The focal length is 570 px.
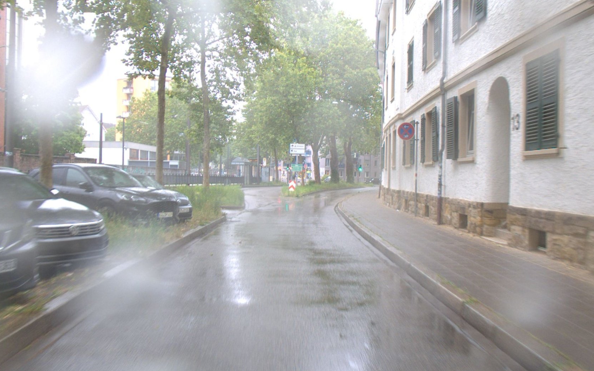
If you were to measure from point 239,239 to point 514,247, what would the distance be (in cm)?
578

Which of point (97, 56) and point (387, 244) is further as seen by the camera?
point (97, 56)

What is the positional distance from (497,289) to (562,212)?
3.18 meters

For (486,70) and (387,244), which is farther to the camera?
(486,70)

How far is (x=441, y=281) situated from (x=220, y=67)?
26.4 meters

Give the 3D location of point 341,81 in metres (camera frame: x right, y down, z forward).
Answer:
(4.65, -10.24, 59.29)

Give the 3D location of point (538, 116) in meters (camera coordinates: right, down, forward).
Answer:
(4.26, -1.16, 10.12)

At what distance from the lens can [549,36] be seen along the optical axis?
9.66 meters

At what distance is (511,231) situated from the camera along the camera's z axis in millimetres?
11744

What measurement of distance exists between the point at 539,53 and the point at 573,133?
5.88ft

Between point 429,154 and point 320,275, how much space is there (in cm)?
1136

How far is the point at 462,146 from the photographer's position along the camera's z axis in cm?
1453

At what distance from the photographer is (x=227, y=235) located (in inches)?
529

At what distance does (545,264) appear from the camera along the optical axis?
8426 mm

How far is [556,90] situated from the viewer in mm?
9410

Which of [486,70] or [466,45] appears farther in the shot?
[466,45]

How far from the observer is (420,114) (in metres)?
20.1

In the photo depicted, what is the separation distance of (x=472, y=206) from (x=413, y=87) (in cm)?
913

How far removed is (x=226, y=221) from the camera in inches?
719

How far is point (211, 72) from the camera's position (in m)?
31.1

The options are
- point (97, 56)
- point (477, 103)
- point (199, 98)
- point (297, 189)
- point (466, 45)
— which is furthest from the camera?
point (297, 189)

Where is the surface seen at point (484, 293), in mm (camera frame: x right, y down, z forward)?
(2123, 1163, 6544)

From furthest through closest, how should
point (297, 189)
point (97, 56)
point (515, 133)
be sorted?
1. point (297, 189)
2. point (97, 56)
3. point (515, 133)
